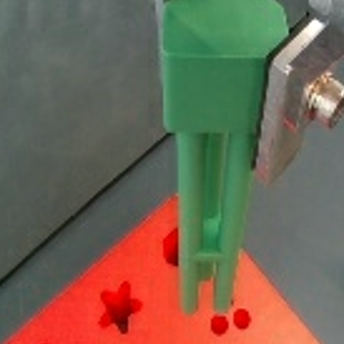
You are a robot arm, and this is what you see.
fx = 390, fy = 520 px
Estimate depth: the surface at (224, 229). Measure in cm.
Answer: The camera is 18.4 centimeters from the surface at (224, 229).
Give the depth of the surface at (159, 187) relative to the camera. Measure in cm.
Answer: It's roughly 47.3 centimeters from the lens.
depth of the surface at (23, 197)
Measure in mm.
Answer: It's 426 millimeters away.
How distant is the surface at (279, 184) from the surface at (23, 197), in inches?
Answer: It comes to 11.3 inches.
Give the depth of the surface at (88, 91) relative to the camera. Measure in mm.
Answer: I'd estimate 458 millimeters.
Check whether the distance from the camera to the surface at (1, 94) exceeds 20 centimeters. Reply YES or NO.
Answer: YES
